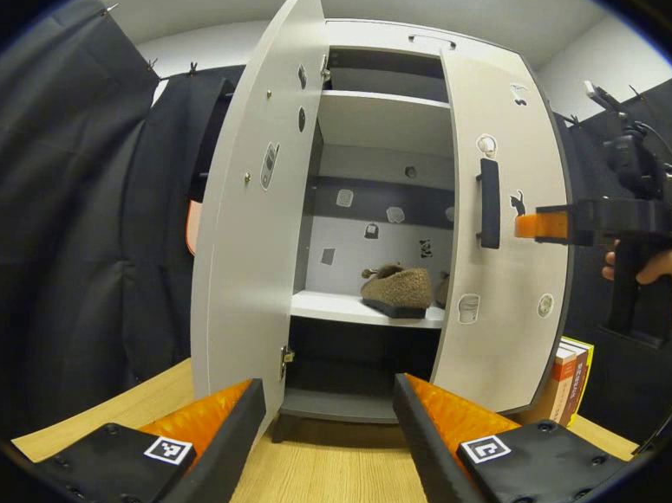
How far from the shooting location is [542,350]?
38.2cm

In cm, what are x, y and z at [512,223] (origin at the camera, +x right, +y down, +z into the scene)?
(29.4, -5.3, 39.3)

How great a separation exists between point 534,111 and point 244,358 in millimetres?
688

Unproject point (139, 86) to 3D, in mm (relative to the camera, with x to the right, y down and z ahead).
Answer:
(-810, -793, 733)

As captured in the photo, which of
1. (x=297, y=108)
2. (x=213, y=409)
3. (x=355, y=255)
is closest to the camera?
(x=213, y=409)

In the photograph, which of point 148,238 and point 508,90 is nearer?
point 508,90

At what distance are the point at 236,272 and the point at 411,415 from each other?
172mm

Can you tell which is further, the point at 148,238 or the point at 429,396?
the point at 148,238

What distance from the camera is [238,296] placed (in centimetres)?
21.9

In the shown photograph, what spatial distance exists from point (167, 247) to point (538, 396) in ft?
3.990

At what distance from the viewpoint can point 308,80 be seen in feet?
1.134

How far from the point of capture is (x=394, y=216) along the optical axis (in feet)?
2.295

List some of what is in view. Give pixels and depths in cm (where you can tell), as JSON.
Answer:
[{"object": "pale shoe cabinet", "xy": [381, 35]}, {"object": "wooden table", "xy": [329, 493]}, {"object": "brown fuzzy shoe", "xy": [397, 286], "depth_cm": 42.1}]

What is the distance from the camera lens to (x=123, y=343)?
755 millimetres

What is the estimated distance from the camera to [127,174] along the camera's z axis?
75.9 centimetres

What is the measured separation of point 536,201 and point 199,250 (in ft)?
1.662

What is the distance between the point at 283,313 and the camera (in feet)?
1.237

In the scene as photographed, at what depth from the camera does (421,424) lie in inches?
3.66
